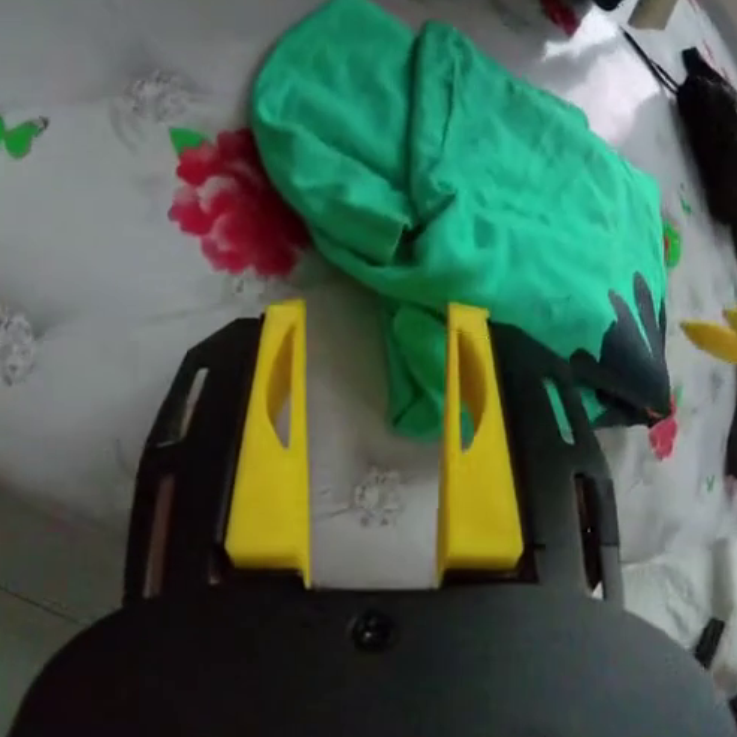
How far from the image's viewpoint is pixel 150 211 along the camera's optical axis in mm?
184

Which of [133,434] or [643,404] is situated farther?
[643,404]

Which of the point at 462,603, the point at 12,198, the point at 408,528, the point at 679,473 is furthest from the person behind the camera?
the point at 679,473

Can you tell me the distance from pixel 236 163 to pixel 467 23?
265mm

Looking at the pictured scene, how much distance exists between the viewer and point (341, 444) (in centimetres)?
22.8

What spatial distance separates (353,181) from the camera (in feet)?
0.70

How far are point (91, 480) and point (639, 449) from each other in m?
0.45

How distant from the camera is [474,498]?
0.07 metres

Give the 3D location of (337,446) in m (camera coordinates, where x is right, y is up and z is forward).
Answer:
(-0.017, -0.042, 0.226)

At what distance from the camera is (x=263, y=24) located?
206mm

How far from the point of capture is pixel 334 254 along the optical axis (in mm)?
218

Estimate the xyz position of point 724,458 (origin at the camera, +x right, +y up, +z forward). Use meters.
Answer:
(0.550, -0.162, 0.510)

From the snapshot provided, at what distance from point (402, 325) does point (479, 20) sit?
312 mm

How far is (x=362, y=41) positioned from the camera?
229 millimetres

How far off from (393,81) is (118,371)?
24.5 cm

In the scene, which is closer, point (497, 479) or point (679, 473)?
point (497, 479)

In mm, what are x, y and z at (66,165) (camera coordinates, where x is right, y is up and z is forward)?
(-154, 96, 162)

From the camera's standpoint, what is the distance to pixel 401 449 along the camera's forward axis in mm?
243

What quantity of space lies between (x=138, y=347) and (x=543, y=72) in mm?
428

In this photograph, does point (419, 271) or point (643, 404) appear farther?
point (643, 404)

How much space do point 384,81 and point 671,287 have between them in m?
0.41

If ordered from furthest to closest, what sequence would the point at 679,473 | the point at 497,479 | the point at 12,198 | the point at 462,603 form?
the point at 679,473 → the point at 12,198 → the point at 497,479 → the point at 462,603

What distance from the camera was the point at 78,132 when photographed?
164mm
